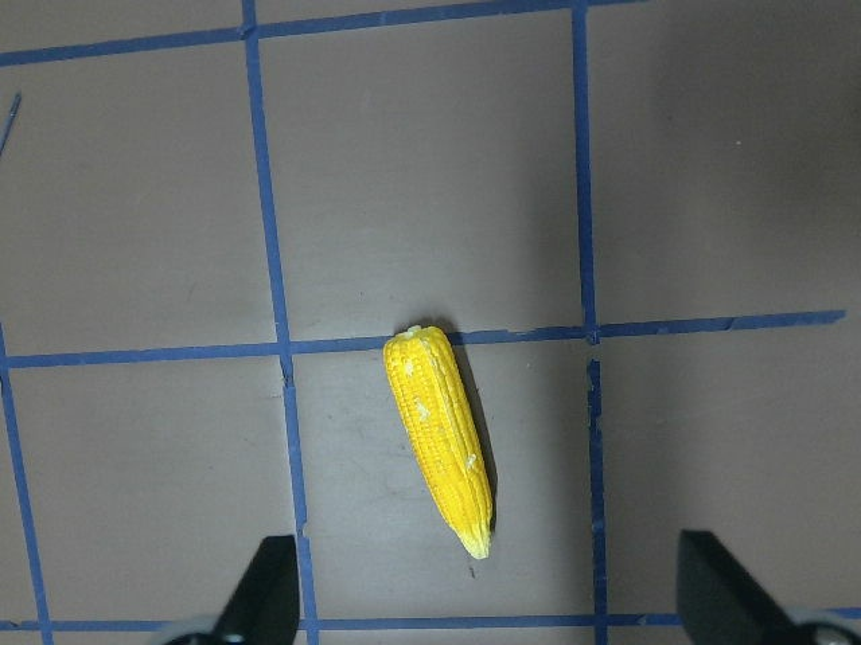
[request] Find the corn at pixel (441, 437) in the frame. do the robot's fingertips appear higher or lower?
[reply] In the frame, the robot's fingertips appear lower than the corn at pixel (441, 437).
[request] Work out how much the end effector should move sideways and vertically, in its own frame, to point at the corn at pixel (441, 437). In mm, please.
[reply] Go 9 mm left and 53 mm down.
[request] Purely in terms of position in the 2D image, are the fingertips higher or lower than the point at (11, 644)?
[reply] The fingertips are higher in the 2D image.
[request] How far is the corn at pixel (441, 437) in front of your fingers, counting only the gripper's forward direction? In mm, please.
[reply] Around 273 mm forward.
